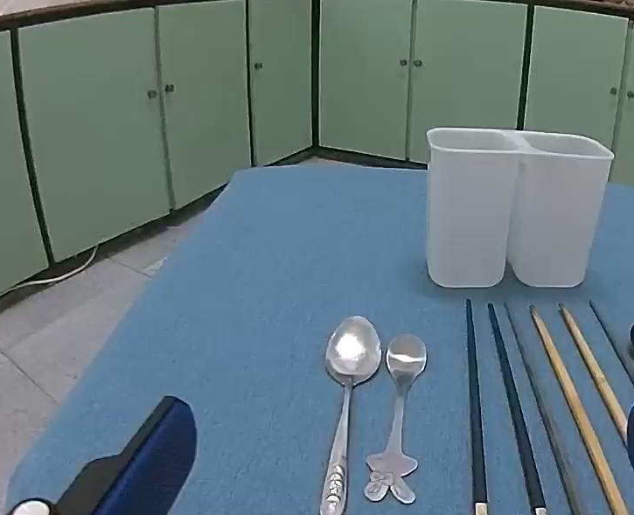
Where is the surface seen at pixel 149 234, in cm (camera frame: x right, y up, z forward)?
(-57.2, 7.4, 175.9)

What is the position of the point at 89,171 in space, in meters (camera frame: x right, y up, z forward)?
(-0.682, 0.245, 1.481)

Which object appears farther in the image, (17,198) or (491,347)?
(17,198)

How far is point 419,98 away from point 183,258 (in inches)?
68.87

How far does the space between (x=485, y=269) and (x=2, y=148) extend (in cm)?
130.7

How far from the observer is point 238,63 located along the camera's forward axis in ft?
6.138

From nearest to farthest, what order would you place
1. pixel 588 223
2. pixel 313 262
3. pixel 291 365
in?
1. pixel 291 365
2. pixel 588 223
3. pixel 313 262

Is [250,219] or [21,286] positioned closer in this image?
[250,219]

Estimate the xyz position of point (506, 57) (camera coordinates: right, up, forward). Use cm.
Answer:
(66.9, 73.2, 176.4)

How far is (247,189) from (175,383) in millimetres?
347

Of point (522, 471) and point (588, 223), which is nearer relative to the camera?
point (522, 471)

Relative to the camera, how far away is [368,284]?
17.54 inches

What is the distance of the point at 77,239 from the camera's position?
1.509 m

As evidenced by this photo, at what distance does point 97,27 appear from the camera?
1.347 m

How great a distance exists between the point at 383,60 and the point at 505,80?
0.519 m

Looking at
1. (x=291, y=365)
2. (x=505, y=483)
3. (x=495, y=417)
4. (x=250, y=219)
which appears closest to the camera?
(x=505, y=483)

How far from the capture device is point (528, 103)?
5.871ft

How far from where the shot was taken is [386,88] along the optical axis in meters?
2.108

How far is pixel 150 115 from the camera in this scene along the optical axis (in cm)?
160.4

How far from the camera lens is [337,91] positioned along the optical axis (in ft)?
7.390

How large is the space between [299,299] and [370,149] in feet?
6.340

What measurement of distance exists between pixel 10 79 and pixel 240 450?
1.312 metres

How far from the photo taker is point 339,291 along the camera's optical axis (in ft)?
1.438
